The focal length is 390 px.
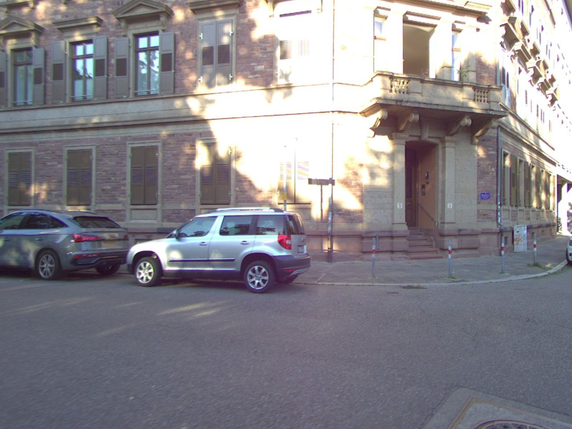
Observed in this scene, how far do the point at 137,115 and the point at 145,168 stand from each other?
189cm

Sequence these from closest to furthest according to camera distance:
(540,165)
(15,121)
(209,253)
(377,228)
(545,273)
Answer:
(209,253), (545,273), (377,228), (15,121), (540,165)

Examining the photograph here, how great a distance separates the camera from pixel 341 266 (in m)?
10.7

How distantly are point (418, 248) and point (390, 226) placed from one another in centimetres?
136

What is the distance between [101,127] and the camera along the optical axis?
1454 cm

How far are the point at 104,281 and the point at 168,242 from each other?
6.03 ft

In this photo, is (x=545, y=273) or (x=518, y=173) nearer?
(x=545, y=273)

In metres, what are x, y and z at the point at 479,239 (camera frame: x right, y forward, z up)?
(6.74, 13.26, -0.84)

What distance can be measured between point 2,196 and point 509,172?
20.2 meters

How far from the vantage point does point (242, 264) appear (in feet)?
25.8

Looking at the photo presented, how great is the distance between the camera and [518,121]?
52.4ft

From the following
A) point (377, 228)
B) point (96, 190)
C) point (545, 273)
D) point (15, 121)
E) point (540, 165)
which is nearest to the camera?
point (545, 273)

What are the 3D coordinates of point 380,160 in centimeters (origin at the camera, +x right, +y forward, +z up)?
(305, 1234, 167)

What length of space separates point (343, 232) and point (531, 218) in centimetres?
1135

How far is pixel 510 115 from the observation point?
14.9 meters

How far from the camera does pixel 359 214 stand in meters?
12.3

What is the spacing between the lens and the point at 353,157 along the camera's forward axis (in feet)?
40.0

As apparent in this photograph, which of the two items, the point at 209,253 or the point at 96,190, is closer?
the point at 209,253

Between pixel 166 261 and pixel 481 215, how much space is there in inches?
427

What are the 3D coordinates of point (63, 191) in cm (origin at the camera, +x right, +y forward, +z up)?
(-840, 1512, 84)

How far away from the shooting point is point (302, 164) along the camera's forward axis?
12359 millimetres

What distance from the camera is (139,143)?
46.4 feet
